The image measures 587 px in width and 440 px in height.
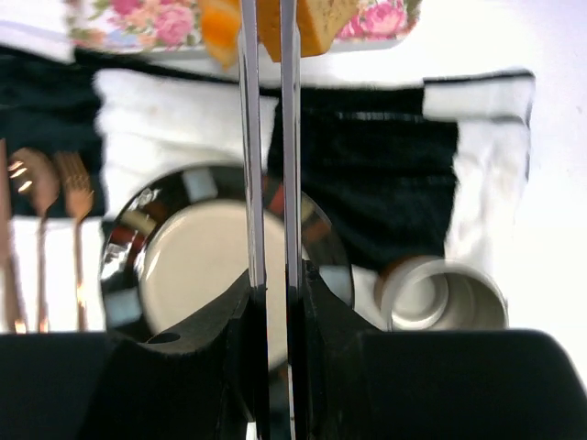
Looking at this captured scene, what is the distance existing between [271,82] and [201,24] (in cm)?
6.9

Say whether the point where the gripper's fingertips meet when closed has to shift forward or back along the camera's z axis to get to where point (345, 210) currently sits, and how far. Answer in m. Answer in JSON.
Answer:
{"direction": "forward", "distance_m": 0.152}

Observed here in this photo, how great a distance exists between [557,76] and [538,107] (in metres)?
0.028

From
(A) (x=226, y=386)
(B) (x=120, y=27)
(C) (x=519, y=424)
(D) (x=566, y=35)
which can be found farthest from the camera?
(B) (x=120, y=27)

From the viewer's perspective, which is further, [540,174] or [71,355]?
[540,174]

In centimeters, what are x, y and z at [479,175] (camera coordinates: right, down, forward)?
(15.0, -3.8, 29.4)

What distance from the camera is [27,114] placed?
1.051 ft

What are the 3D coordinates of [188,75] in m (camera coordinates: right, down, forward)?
(-0.091, -0.125, 0.306)

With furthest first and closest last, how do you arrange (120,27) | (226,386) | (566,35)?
1. (120,27)
2. (566,35)
3. (226,386)

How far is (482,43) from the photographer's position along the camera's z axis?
0.293 meters

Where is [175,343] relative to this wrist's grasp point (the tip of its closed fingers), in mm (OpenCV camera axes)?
(-17, 3, -82)

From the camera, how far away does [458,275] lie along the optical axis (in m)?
0.256

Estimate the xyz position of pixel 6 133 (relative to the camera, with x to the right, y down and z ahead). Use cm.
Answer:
(-26.1, -8.1, 32.5)

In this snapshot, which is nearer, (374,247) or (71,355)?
(71,355)

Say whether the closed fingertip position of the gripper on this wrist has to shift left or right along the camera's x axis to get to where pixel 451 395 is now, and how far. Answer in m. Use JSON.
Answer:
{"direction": "right", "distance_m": 0.018}

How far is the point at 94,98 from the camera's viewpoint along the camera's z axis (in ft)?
1.017

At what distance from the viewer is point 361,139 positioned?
296 mm

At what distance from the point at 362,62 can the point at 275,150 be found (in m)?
0.107

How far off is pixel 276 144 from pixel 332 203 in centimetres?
6.6

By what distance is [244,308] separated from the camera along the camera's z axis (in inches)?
3.61

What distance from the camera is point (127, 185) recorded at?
0.325 m

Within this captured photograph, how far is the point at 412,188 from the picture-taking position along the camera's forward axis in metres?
0.296

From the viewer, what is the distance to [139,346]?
37mm

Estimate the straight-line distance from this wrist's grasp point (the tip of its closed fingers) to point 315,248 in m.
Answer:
0.153

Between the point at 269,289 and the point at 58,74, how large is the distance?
0.262 meters

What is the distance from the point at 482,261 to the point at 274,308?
18.2 centimetres

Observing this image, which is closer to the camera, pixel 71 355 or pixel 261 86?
pixel 71 355
